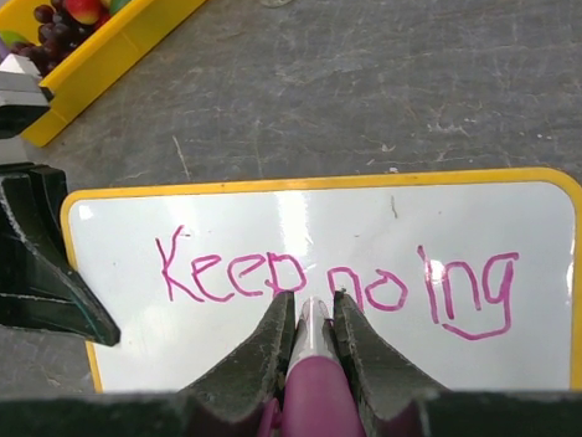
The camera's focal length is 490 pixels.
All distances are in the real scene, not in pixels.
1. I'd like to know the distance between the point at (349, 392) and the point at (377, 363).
~0.9 cm
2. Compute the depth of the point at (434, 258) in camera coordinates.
Roughly 22.4 cm.
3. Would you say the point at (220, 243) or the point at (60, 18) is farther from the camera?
It's the point at (60, 18).
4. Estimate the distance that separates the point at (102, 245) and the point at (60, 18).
Best guess: 45.4 cm.
